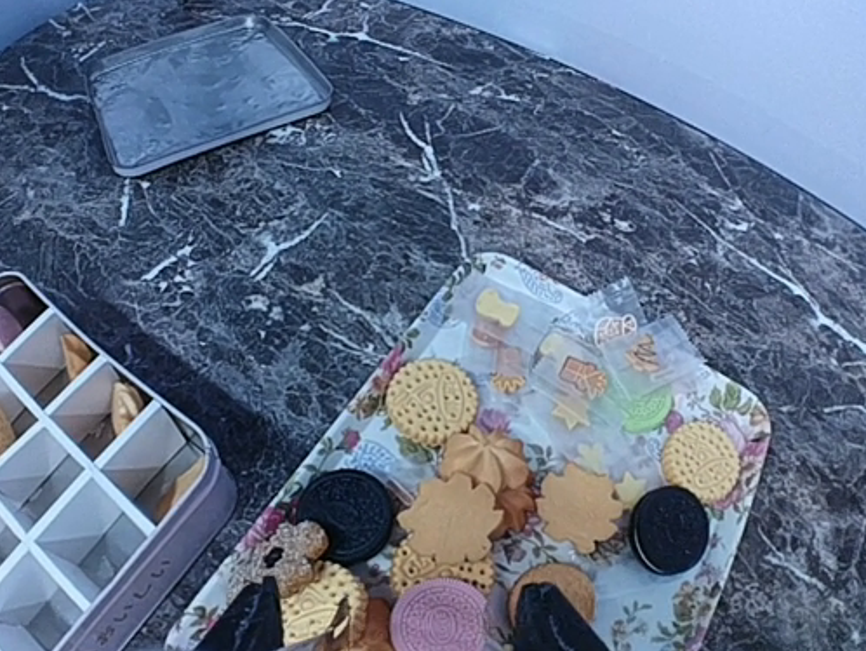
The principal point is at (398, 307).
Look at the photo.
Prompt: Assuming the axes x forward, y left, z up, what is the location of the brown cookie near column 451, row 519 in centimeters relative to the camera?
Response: (25.3, -2.4, -9.4)

